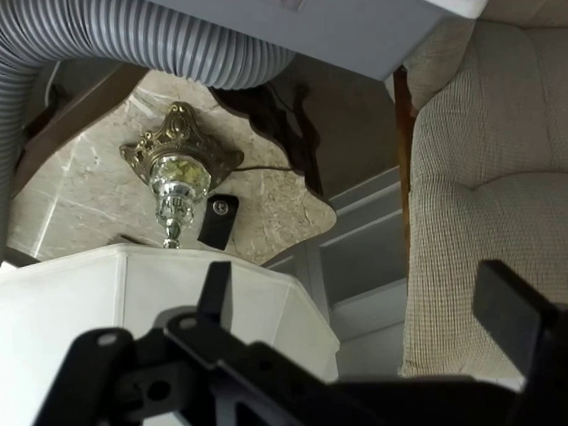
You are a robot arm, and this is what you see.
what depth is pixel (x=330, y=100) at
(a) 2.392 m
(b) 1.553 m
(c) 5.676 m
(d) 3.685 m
b
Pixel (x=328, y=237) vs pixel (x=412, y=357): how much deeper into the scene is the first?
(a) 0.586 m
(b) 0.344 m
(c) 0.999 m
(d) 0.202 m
c
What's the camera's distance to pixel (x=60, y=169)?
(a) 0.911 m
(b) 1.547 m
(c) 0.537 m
a
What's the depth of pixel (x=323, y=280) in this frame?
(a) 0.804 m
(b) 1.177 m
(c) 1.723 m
c
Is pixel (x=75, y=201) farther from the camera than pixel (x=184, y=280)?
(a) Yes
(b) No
a
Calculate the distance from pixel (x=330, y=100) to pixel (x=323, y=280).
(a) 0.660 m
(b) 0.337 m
a
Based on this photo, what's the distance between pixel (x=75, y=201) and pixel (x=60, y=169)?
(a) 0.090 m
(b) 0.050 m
a
